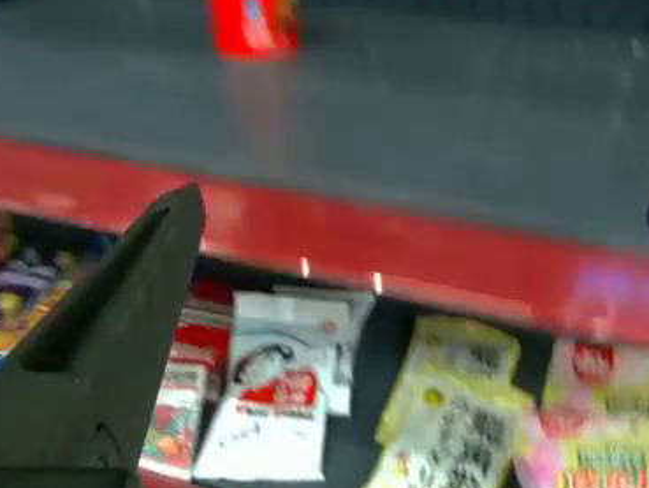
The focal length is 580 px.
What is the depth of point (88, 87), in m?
0.39
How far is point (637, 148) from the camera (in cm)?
33.3
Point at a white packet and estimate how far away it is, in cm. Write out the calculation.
Pixel: (266, 434)
Edge pixels: (213, 422), (324, 422)
Size in the image = 324 - 213 = 111 px
Physical size ≈ 11.8 cm
Depth = focal length * physical size / size in the image = 580 * 11.8 / 111 = 61.7 cm
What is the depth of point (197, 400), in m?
0.63
